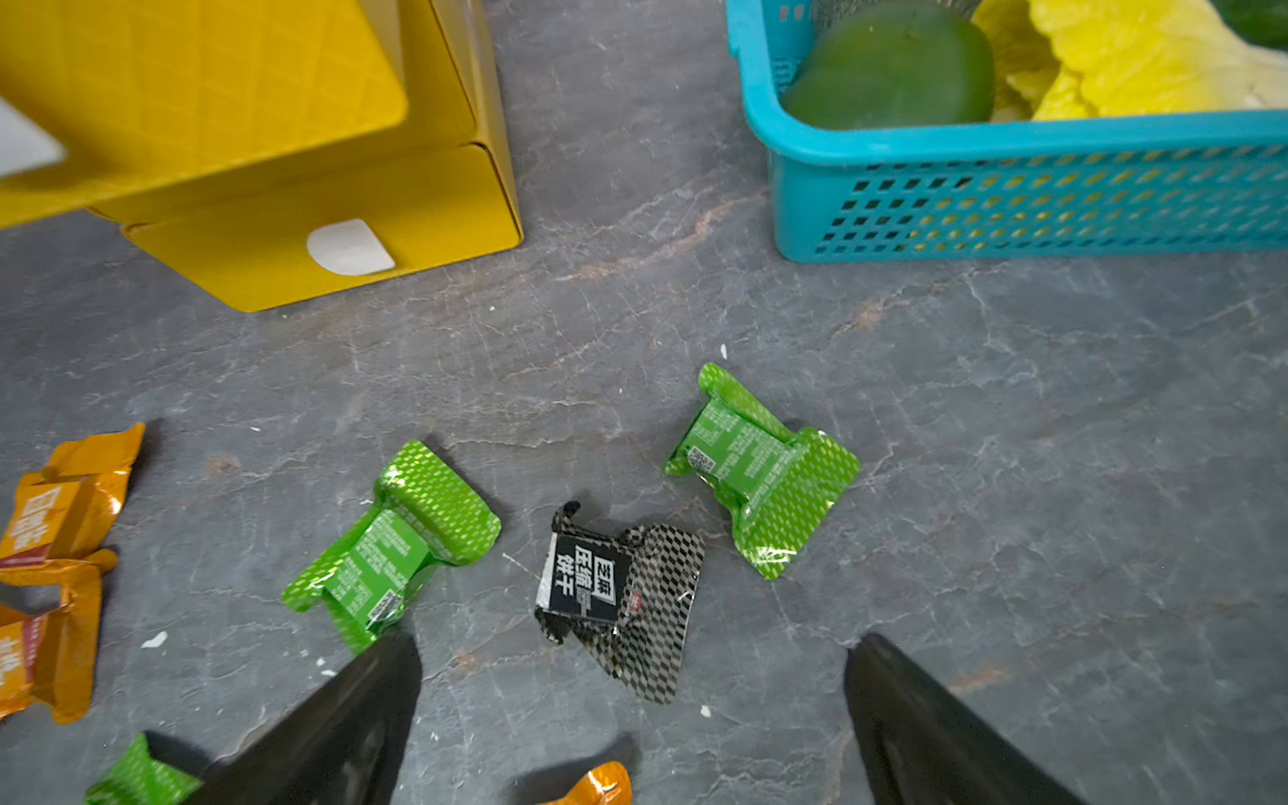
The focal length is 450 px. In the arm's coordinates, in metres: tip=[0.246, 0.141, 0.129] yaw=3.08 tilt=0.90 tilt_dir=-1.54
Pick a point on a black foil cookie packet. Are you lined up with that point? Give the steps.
Black foil cookie packet: at (612, 592)
Going straight down, the gripper lands at: (665, 639)
Offset right in the picture ~ -0.022 m
Offset up in the picture ~ 0.018 m
Picture right, in the arm's axes = (cos(yaw), sin(yaw)) = (cos(3.08), sin(3.08)) = (-0.998, 0.062)
Picture up, in the arm's axes = (-sin(yaw), cos(yaw)) = (-0.062, -0.998)
Move = offset right * picture right + offset up * picture up = -0.022 * (-0.998, 0.062) + 0.018 * (-0.062, -0.998) = (0.021, -0.019) m
Target = tip + move = (0.246, 0.141) + (0.021, -0.019) = (0.267, 0.122) m
Length of the move = sqrt(0.021**2 + (-0.019)**2) = 0.028 m
Lined up (within 0.02 m)? 0.028 >= 0.02, so no
